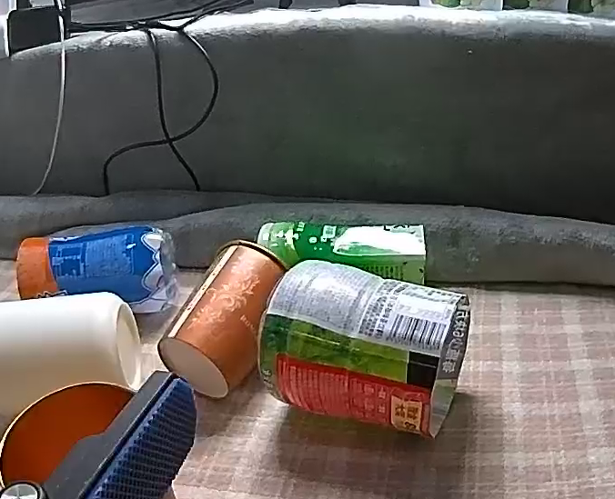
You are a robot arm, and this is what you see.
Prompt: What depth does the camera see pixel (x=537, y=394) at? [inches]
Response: 12.0 in or so.

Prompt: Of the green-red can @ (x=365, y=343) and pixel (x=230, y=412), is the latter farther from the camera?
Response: Yes.

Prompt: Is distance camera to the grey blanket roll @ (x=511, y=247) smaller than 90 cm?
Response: Yes.

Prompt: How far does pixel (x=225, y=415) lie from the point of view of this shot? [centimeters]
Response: The depth is 32.5 cm.

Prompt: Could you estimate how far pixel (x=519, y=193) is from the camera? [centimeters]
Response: 42.4 cm.

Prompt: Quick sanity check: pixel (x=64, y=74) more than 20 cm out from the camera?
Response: Yes.

